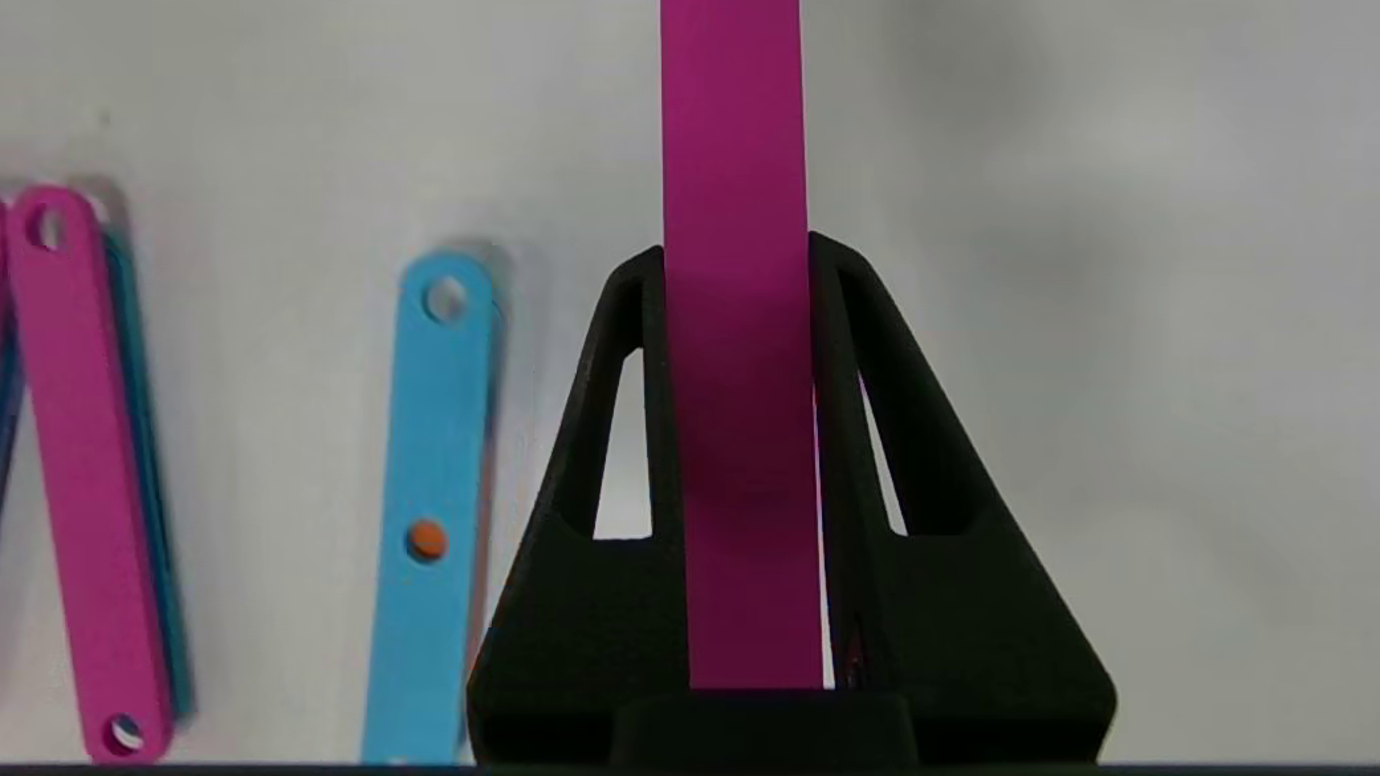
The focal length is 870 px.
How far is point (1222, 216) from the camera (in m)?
0.17
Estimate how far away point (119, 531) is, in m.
0.18
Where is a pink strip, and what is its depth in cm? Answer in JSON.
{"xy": [729, 86], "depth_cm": 12.4}
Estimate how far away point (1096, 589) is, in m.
0.17
